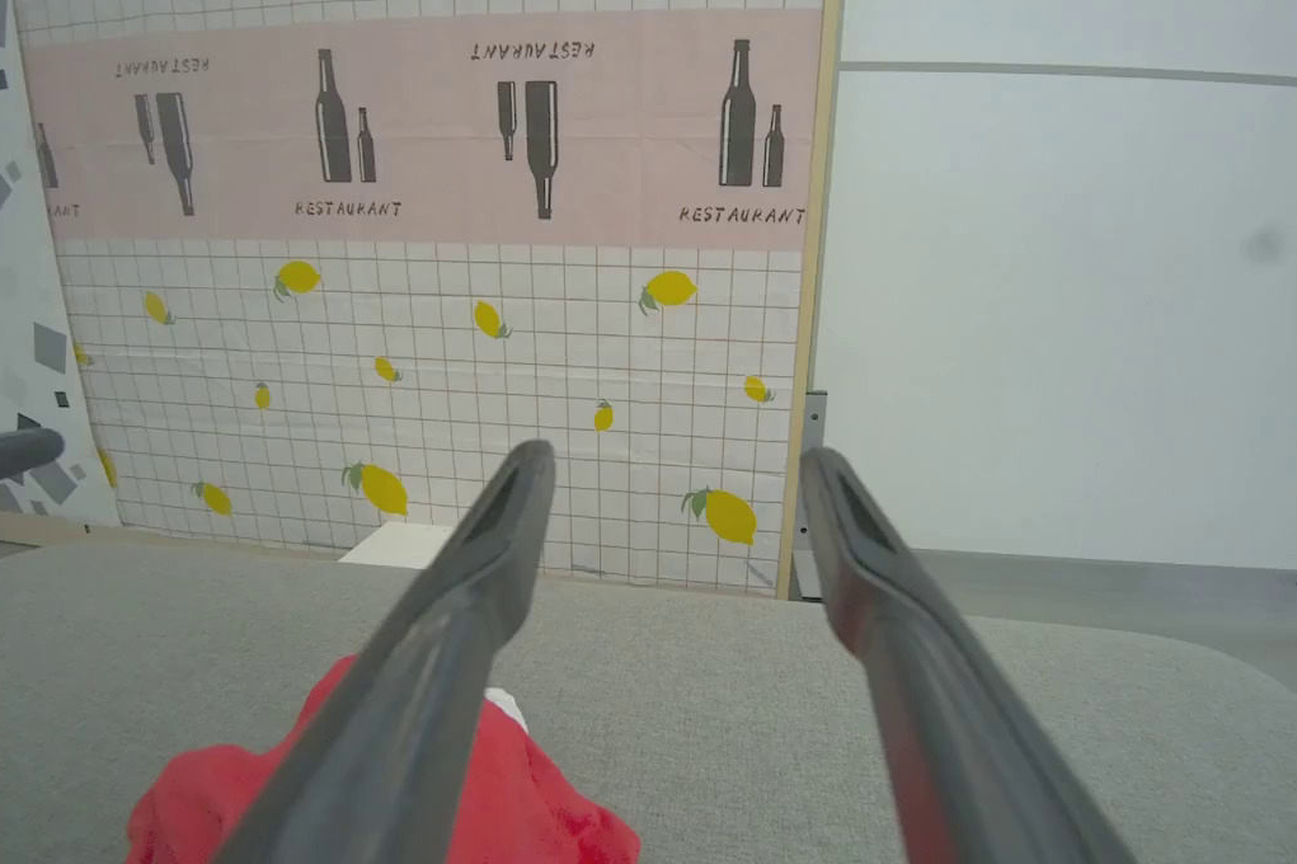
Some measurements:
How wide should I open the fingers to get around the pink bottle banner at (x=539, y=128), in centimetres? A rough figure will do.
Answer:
Just about 30cm.
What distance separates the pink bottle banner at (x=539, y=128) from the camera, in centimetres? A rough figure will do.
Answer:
About 87cm.
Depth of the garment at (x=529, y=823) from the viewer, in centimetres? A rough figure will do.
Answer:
23cm, roughly.
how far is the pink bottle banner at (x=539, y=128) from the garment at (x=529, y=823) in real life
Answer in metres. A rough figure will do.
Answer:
Estimated: 0.84m.
